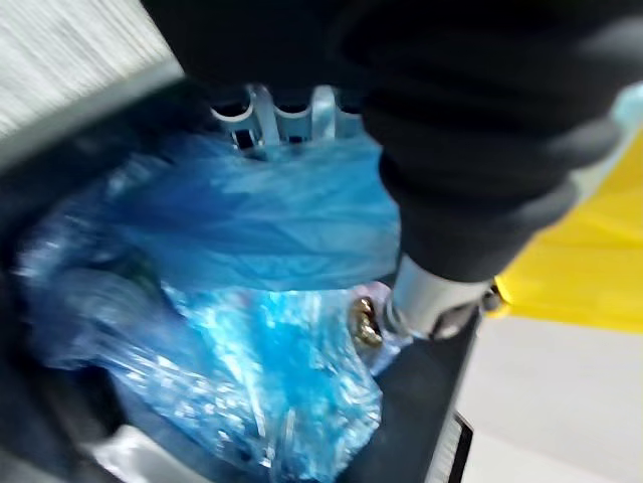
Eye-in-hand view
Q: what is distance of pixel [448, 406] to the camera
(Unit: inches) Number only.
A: 10.7
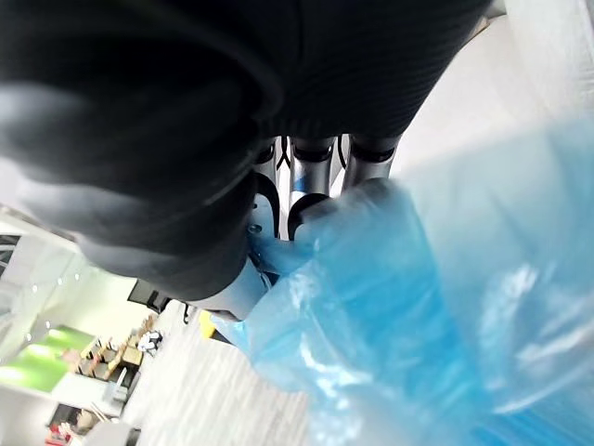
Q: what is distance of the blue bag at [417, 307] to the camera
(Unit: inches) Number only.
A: 4.2
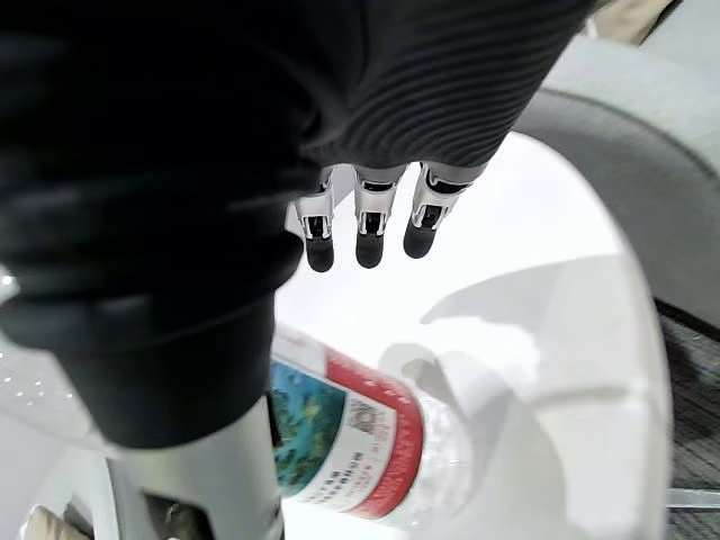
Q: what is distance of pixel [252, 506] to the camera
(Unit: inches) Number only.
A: 3.0
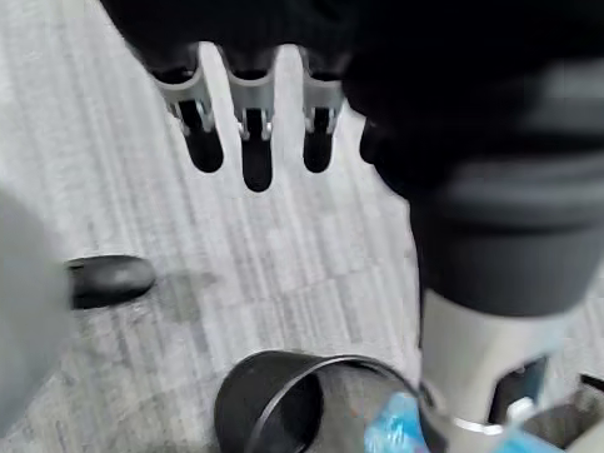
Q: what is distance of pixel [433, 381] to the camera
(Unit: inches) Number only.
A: 3.3
